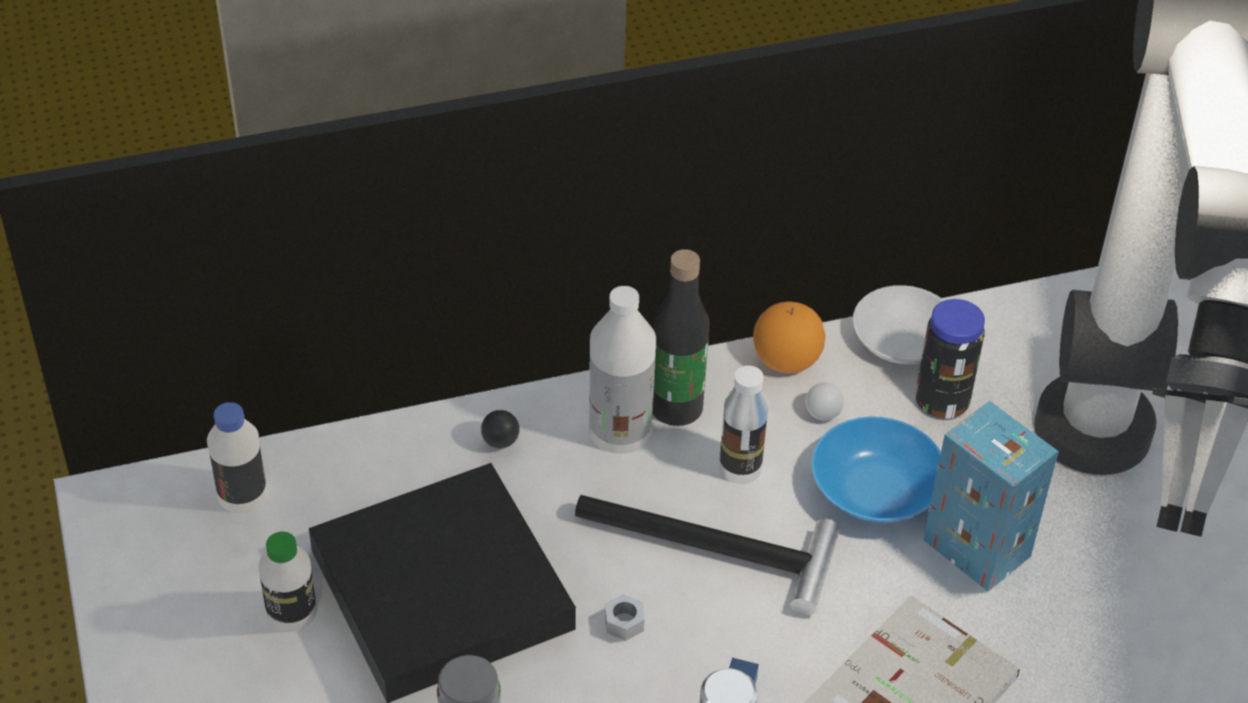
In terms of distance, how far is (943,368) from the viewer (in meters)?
2.34

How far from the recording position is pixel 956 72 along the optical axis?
276.7 centimetres

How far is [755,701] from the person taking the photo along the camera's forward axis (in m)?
1.98

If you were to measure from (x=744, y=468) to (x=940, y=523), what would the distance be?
220 millimetres

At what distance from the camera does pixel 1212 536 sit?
229.4cm

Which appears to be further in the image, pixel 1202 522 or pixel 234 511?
pixel 234 511

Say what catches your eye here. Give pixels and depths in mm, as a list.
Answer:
- bottle (743,427): 2261 mm

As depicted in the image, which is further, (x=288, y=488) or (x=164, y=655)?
(x=288, y=488)

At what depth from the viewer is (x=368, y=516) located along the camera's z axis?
223.6cm

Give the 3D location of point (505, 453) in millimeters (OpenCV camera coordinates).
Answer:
(-130, 112, 2352)

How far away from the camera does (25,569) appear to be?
321.6 centimetres

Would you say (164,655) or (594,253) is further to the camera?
(594,253)

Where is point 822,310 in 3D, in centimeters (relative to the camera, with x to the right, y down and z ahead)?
(28.1, -5.8, 303.2)

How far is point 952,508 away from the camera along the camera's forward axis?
2210 mm

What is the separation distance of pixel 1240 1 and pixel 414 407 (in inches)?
39.03

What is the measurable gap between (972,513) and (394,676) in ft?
2.00

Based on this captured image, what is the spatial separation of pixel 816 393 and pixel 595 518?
29.3 cm

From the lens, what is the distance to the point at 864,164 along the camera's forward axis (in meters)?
2.84
